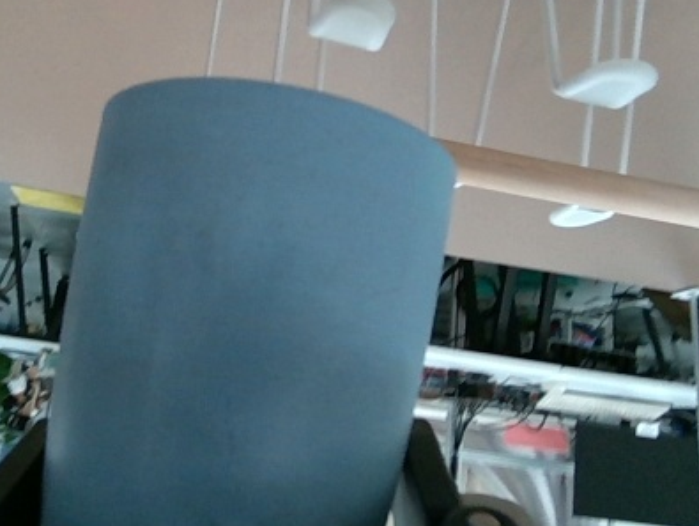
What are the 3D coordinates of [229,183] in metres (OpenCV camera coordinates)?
(-0.018, -0.012, 0.101)

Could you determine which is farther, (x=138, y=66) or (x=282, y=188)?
(x=138, y=66)

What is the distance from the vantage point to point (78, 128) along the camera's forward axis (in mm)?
651

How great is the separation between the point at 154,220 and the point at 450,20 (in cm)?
38.2

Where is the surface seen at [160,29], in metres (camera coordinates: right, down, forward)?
(-0.136, -0.168, 0.471)

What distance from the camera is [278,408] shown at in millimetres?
104

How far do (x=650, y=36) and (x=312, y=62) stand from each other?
22.4 cm

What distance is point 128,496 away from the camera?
103 mm

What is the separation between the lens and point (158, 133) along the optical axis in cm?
10.4

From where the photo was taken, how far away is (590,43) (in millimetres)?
454

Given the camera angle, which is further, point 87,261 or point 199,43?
point 199,43

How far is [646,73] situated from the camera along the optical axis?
7.68 inches

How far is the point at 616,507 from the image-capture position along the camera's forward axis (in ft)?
6.321

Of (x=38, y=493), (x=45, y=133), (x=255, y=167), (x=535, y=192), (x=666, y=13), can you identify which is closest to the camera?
(x=255, y=167)

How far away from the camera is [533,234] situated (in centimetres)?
85.4

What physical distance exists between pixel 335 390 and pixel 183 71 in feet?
1.557

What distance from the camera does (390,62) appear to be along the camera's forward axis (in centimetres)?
49.4

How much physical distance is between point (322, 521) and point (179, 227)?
0.050 m

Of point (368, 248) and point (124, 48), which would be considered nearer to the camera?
point (368, 248)

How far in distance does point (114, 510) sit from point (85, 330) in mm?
28

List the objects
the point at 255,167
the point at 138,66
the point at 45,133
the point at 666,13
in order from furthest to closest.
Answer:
the point at 45,133 → the point at 138,66 → the point at 666,13 → the point at 255,167

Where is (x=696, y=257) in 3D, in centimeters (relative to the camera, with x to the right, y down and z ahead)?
(41.7, -0.9, 88.2)
